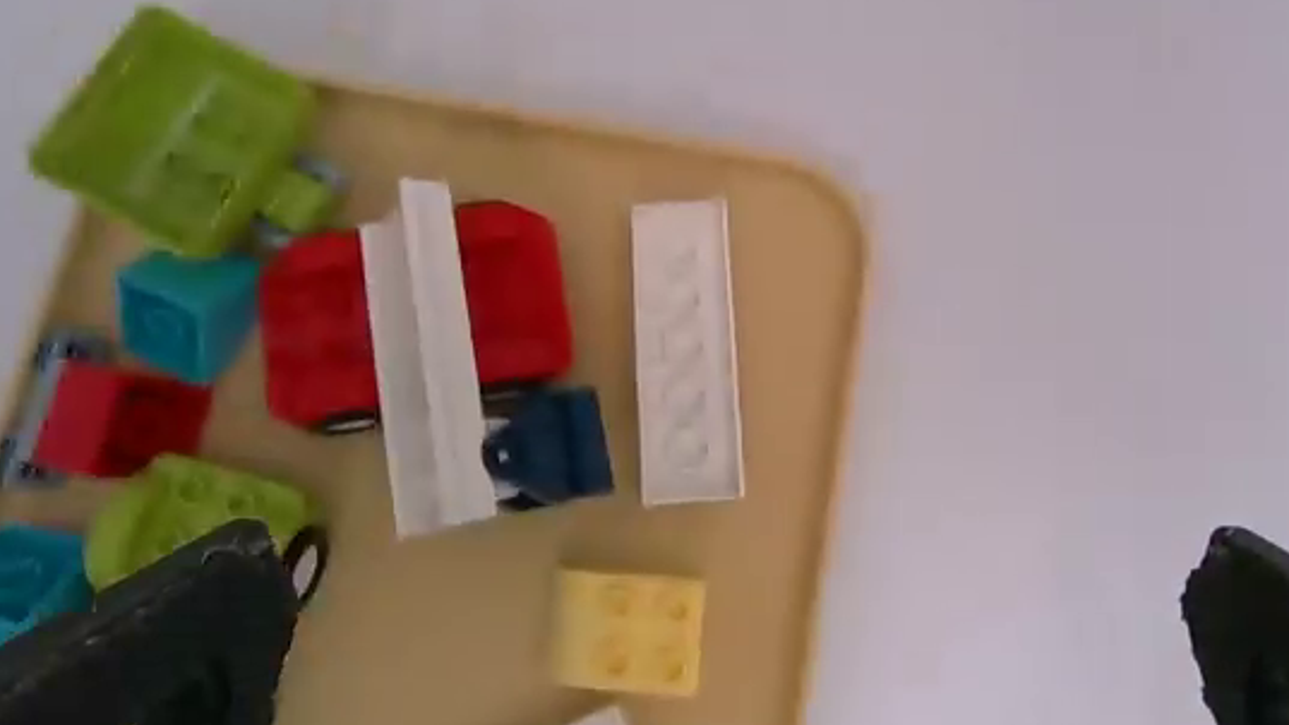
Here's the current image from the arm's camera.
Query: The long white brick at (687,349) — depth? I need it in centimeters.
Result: 30.2cm
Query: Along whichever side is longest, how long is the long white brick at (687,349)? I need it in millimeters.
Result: 96mm
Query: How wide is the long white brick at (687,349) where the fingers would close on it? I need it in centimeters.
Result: 3.2cm
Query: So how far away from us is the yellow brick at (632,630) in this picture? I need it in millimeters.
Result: 272mm
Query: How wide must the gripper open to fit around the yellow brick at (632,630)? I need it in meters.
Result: 0.043m
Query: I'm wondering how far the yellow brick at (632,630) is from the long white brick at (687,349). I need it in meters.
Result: 0.085m
